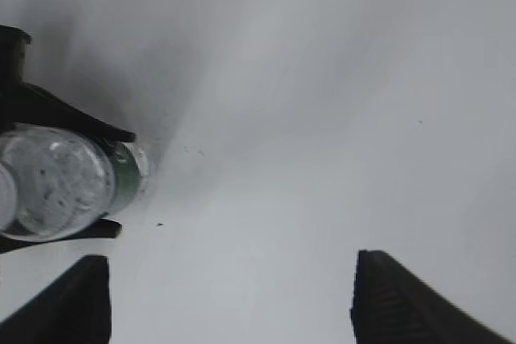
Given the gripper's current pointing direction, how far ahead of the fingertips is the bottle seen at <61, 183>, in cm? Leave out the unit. 10.6
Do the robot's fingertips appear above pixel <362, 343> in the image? yes
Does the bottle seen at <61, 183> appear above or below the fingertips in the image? above
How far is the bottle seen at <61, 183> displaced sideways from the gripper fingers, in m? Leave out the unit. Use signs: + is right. -0.078
